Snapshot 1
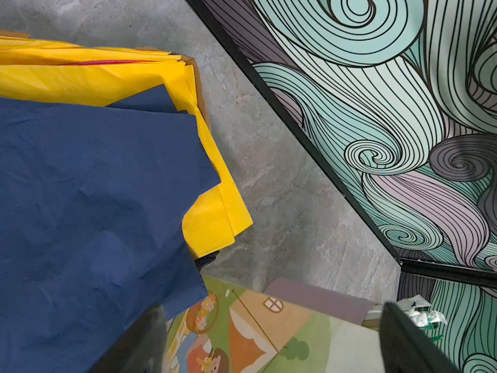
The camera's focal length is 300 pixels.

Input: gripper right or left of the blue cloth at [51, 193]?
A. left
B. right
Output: B
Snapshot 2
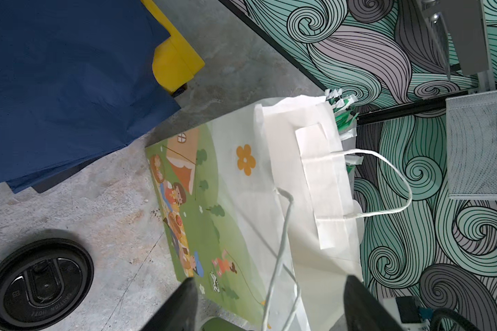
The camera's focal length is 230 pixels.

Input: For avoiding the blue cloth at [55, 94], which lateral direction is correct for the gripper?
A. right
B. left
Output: A
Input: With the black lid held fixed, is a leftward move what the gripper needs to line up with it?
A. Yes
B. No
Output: A
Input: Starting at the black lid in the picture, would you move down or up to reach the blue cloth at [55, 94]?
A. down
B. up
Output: B
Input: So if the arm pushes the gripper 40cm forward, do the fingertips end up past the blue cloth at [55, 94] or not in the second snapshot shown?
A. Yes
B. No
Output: A
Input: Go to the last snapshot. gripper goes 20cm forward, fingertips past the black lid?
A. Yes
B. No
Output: A
